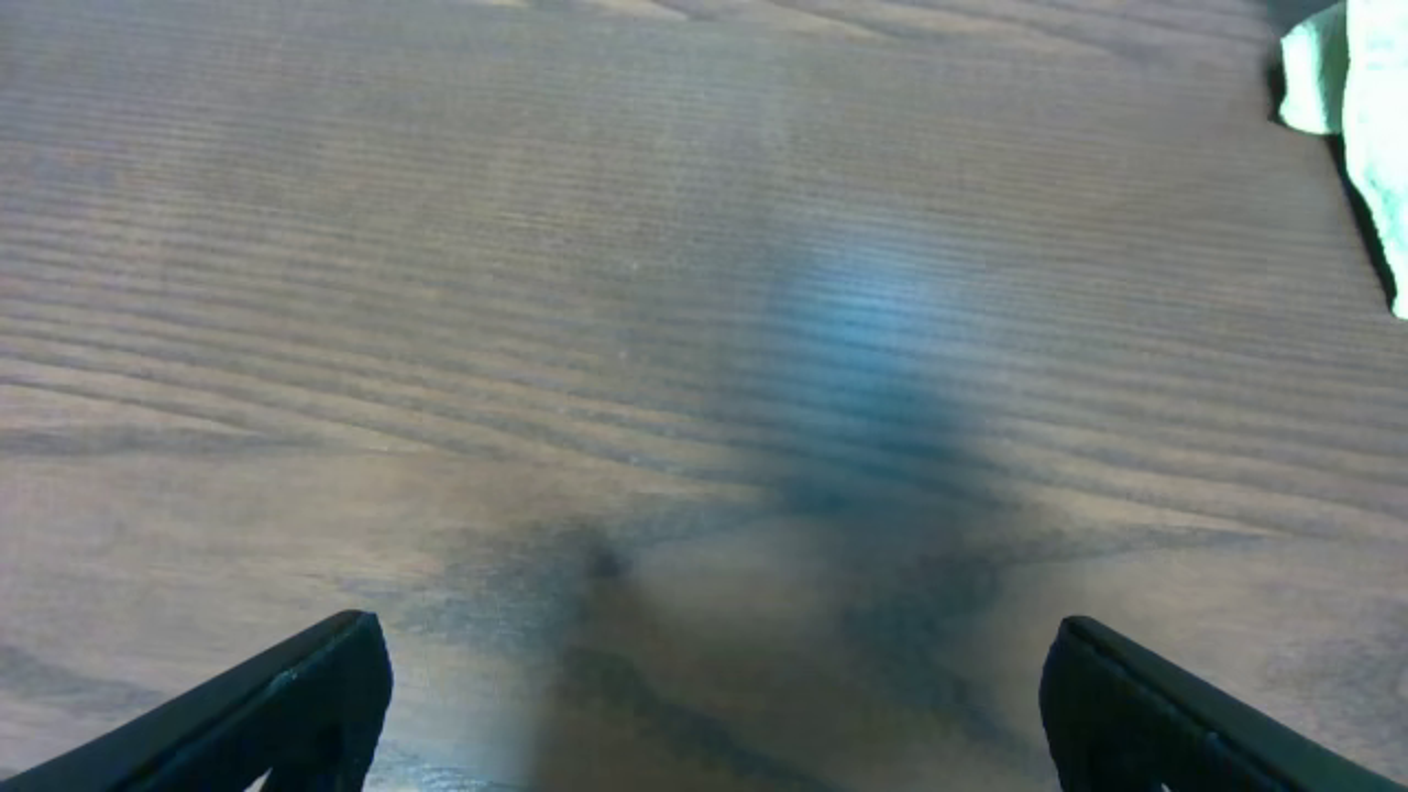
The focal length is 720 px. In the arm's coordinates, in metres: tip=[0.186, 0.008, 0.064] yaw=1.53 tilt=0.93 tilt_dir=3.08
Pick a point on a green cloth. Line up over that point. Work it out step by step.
Green cloth: at (1347, 47)
Where the gripper would land: (693, 696)
Offset right in the image ~ 0.219 m
Offset up in the image ~ 0.205 m
Image right, in the arm's axes = (cos(yaw), sin(yaw)) = (cos(1.53), sin(1.53)) = (0.041, 0.999)
Image up, in the arm's axes = (-sin(yaw), cos(yaw)) = (-0.999, 0.041)
Move = offset right * image right + offset up * image up = 0.219 * (0.041, 0.999) + 0.205 * (-0.999, 0.041) = (-0.196, 0.227) m
New position = tip + move = (0.186, 0.008) + (-0.196, 0.227) = (-0.010, 0.235) m
Length of the move = sqrt((-0.196)**2 + 0.227**2) = 0.300 m
Lined up before moving (within 0.02 m)? 0.300 >= 0.02, so no
